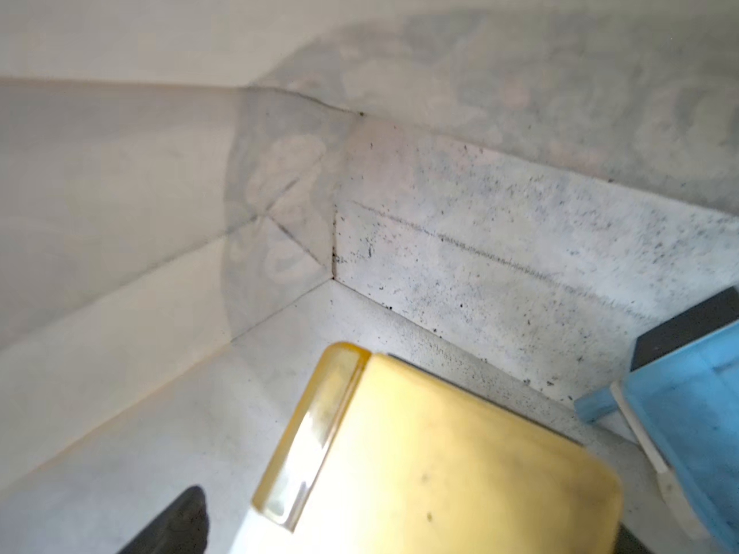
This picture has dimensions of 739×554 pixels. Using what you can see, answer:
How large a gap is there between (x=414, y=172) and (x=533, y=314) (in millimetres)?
93

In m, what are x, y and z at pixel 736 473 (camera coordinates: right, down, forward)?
(0.118, 0.060, 0.119)

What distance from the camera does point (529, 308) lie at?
19.4 cm

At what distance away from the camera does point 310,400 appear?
0.082 meters

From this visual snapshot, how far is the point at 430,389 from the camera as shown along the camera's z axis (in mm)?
78

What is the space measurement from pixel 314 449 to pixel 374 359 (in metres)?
0.021

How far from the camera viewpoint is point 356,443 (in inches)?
2.97

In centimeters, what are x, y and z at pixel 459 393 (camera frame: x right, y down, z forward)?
(1.9, 2.2, 7.8)

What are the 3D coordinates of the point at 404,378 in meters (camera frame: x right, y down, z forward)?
(0.007, 0.020, 0.080)

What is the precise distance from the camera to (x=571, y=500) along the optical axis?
67mm

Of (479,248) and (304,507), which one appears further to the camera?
(479,248)

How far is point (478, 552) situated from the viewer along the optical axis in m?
0.066

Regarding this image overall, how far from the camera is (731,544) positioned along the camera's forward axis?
126 millimetres

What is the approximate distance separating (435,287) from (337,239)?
0.241ft

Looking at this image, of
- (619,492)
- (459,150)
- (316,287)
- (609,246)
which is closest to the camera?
(619,492)

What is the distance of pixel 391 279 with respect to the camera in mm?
239

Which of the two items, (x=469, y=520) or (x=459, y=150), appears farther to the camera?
(x=459, y=150)

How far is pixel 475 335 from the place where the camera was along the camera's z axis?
21.6 cm

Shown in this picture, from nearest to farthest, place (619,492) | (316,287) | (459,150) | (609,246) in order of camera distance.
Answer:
1. (619,492)
2. (609,246)
3. (459,150)
4. (316,287)

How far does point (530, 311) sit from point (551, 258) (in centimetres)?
2.8

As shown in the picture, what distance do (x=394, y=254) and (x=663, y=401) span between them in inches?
5.68

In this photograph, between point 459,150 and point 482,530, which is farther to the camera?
point 459,150

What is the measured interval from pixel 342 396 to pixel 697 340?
12.0cm
